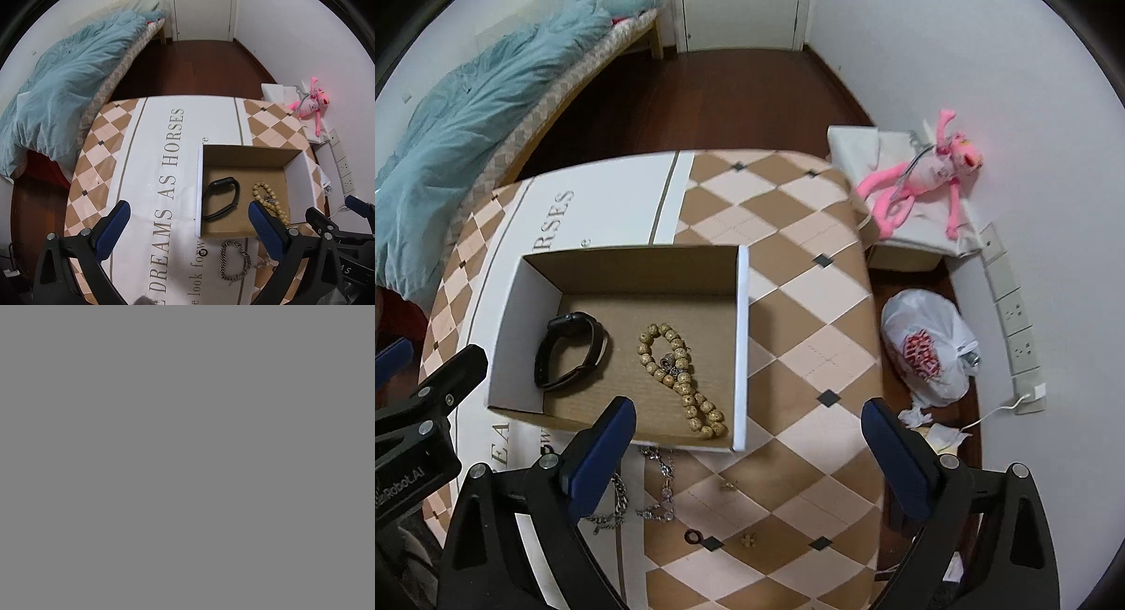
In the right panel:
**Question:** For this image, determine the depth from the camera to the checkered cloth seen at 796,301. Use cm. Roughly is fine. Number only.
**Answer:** 24

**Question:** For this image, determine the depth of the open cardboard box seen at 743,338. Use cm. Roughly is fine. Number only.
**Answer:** 15

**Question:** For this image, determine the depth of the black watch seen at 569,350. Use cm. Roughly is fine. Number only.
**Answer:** 22

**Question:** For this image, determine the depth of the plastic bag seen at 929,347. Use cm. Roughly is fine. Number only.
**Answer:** 50

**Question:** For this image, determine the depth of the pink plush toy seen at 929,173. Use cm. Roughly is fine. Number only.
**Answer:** 54

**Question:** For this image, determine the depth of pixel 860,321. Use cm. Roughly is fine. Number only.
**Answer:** 23

